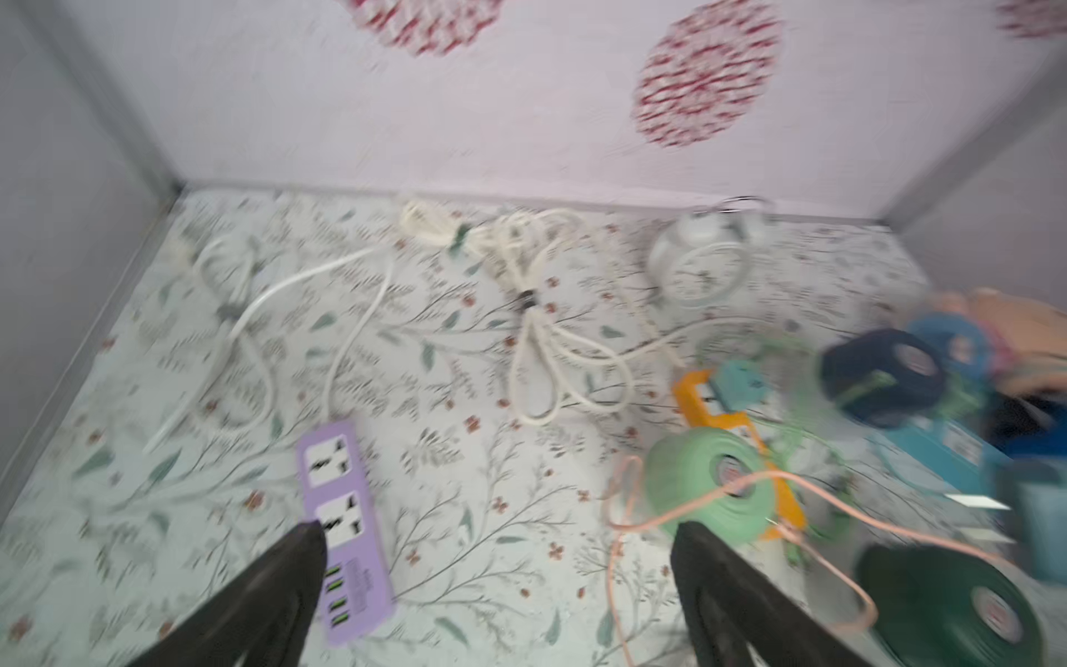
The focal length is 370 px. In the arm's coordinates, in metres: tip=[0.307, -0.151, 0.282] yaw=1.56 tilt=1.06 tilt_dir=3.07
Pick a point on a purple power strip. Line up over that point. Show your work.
Purple power strip: at (357, 591)
Where the gripper would land: (474, 580)
Gap right in the image ≈ -0.089 m
Gap up in the image ≈ -0.009 m
Image right, in the arm's axes = (cos(yaw), sin(yaw)) = (cos(1.56), sin(1.56)) = (0.011, 1.000)
Image up, in the arm's axes = (-sin(yaw), cos(yaw)) = (-1.000, 0.011)
Move = gap right × image right + gap up × image up = -0.089 × (0.011, 1.000) + (-0.009) × (-1.000, 0.011) = (0.008, -0.089) m
New position = tip + move = (0.307, -0.151) + (0.008, -0.089) = (0.315, -0.240) m
Distance to move = √(0.008² + (-0.089)²) = 0.089 m
Lined up before moving (within 0.02 m)? 0.089 ≥ 0.02, so no
